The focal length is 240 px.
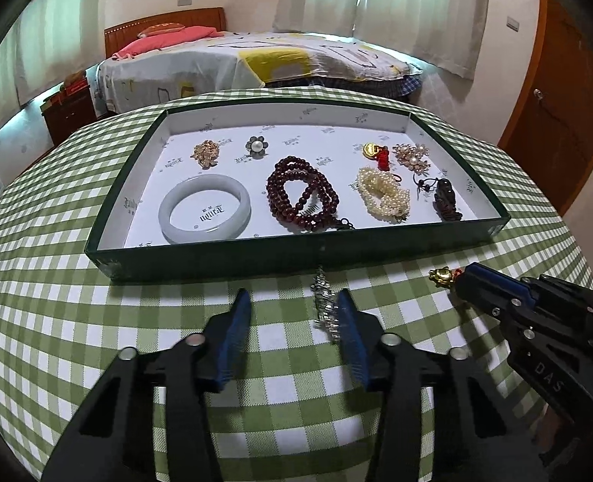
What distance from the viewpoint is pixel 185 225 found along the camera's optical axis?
0.154 meters

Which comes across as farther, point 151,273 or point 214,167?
point 214,167

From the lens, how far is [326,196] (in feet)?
0.574

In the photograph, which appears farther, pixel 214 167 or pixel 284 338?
pixel 214 167

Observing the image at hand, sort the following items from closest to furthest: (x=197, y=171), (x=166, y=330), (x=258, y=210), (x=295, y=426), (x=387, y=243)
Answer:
(x=295, y=426)
(x=166, y=330)
(x=387, y=243)
(x=258, y=210)
(x=197, y=171)

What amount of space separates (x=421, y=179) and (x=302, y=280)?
0.581 ft

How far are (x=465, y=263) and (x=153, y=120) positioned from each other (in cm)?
42.3

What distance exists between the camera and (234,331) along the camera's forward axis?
0.087 meters

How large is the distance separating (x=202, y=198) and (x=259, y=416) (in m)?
0.153

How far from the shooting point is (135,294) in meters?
0.119

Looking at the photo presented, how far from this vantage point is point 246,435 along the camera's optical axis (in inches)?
3.20

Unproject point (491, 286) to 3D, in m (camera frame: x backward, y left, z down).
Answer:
(-0.104, -0.118, 0.028)

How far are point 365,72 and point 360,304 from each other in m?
0.932

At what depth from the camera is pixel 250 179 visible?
0.191 metres

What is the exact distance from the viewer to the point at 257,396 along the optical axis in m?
0.095

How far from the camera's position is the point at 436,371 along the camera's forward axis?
0.207 feet

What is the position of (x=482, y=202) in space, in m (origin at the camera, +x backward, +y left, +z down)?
(-0.183, -0.190, -0.038)

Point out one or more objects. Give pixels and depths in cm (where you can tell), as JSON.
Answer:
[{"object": "pearl strand", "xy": [384, 195]}, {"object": "white bangle", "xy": [204, 208]}, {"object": "green tray", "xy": [218, 256], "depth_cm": 11.4}, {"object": "silver rhinestone brooch", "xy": [325, 305], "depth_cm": 12.4}]
